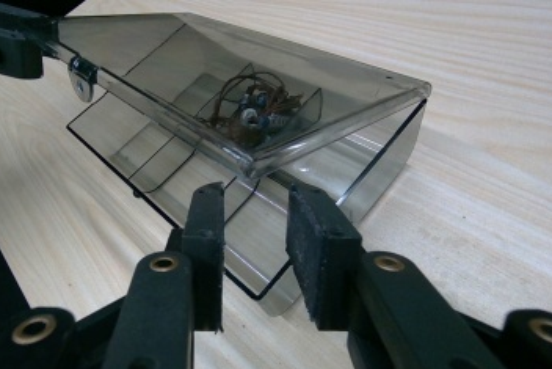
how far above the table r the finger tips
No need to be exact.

8 centimeters

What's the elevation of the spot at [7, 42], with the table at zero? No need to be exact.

11 centimeters

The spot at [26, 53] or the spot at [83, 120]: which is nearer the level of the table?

the spot at [83, 120]

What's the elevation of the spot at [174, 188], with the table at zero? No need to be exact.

0 centimeters

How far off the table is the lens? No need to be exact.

18 centimeters

